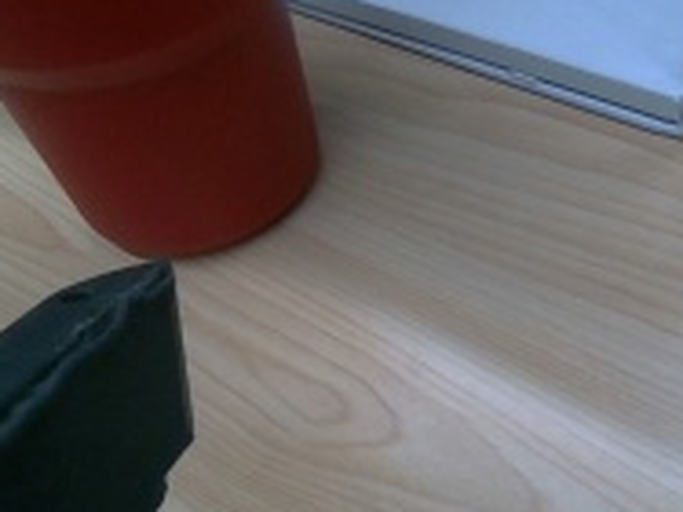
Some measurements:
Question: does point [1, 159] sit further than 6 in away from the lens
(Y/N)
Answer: Y

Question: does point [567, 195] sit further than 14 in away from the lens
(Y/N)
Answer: N

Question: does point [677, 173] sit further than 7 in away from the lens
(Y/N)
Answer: Y

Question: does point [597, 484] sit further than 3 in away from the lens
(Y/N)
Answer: Y

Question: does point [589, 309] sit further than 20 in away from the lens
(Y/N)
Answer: N

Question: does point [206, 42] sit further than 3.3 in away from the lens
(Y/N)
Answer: Y

